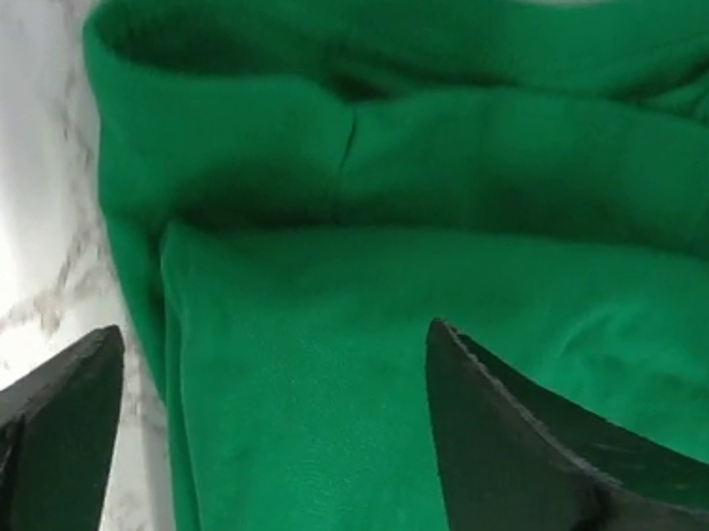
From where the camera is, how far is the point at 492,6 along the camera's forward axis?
0.605ft

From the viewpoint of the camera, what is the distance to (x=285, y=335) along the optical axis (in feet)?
0.554

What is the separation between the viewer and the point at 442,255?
7.04 inches

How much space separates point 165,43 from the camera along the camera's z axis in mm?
156

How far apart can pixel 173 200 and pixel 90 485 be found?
6.7cm

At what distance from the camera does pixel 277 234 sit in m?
0.173

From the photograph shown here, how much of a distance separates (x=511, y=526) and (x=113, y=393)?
3.03 inches

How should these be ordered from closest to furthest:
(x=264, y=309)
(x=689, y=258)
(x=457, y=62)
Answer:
(x=264, y=309) < (x=457, y=62) < (x=689, y=258)

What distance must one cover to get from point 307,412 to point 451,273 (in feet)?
0.161

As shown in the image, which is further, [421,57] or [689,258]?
[689,258]

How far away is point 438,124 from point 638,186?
71 mm

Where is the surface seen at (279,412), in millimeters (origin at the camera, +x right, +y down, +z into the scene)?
(-19, 36, 181)

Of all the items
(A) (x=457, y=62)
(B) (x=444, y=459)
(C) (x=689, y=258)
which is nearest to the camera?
(B) (x=444, y=459)

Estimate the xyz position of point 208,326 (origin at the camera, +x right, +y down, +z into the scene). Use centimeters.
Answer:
(-3.3, 1.4, 16.5)

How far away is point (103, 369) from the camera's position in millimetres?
127

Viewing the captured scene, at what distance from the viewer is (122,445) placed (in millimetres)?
209

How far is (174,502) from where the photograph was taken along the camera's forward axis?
0.198 meters

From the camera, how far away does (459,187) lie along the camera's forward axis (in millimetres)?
188

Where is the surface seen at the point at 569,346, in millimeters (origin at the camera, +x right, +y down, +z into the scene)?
(53, 20, 187)

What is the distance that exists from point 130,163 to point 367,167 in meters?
0.053

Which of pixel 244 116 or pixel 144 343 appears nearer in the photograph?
pixel 244 116

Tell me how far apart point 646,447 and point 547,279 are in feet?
0.310
